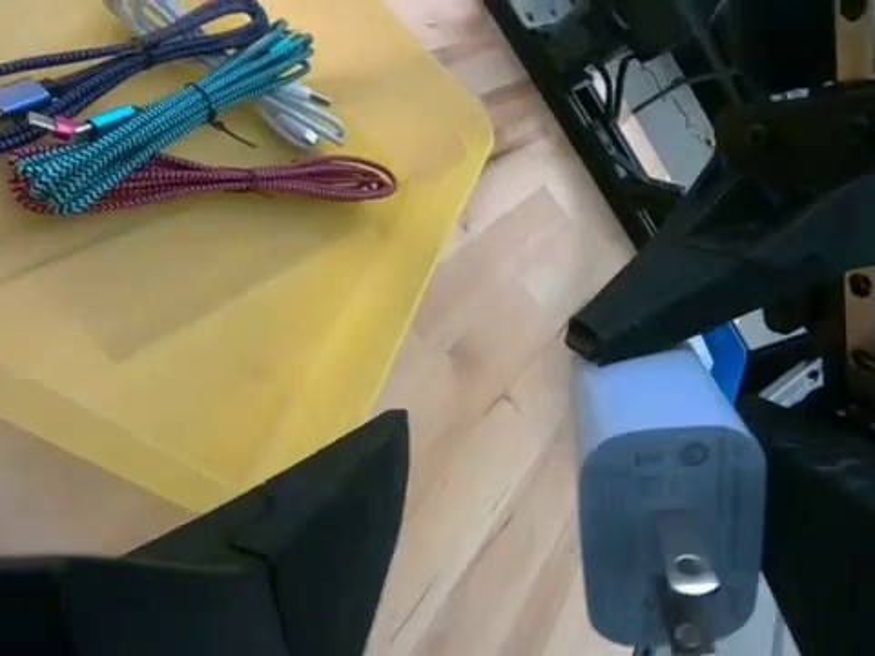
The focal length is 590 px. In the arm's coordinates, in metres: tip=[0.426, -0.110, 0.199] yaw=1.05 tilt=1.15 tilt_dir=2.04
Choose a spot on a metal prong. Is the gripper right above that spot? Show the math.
Metal prong: at (689, 582)
Spot straight below the gripper: (148, 551)
Error right in the image ≈ -0.003 m
Error up in the image ≈ -0.027 m
Image right, in the arm's axes = (cos(yaw), sin(yaw)) = (cos(1.05), sin(1.05)) = (0.498, 0.867)
Image up, in the arm's axes = (-sin(yaw), cos(yaw)) = (-0.867, 0.498)
Move = error right × image right + error up × image up = -0.003 × (0.498, 0.867) + (-0.027) × (-0.867, 0.498) = (0.022, -0.016) m
Target = tip + move = (0.426, -0.110) + (0.022, -0.016) = (0.448, -0.126) m
Length of the move = √(0.022² + (-0.016)²) = 0.027 m
Lined up (within 0.02 m)? 0.027 ≥ 0.02, so no
